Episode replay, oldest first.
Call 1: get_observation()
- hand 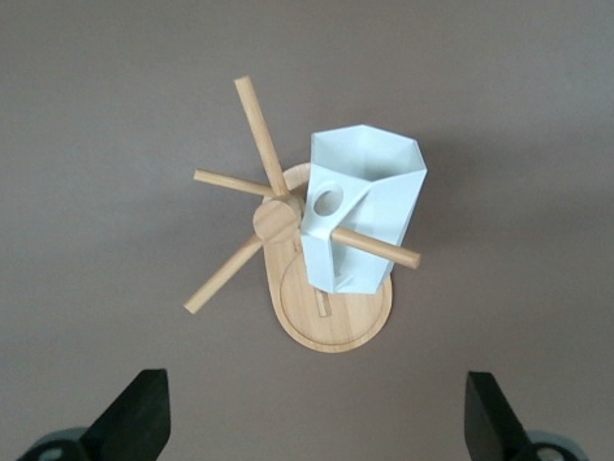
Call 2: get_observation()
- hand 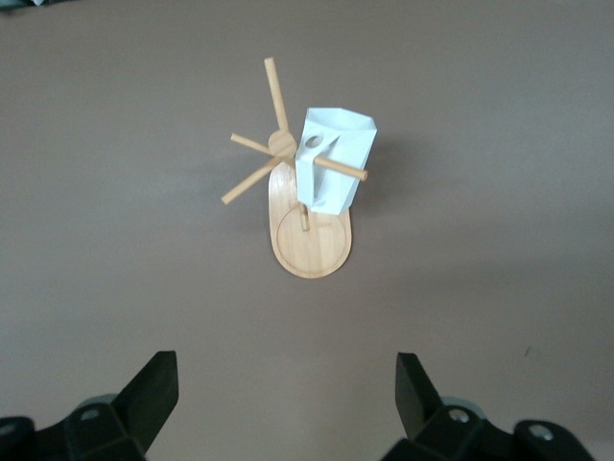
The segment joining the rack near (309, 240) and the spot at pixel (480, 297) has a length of 30.8 centimeters.
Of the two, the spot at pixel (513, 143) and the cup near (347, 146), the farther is the spot at pixel (513, 143).
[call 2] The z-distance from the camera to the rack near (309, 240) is 63.6 centimeters.
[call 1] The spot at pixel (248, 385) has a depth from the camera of 61.2 centimeters.
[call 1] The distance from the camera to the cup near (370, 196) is 31.9 centimeters.
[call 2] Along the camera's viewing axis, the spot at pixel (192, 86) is 63.5 centimeters out.
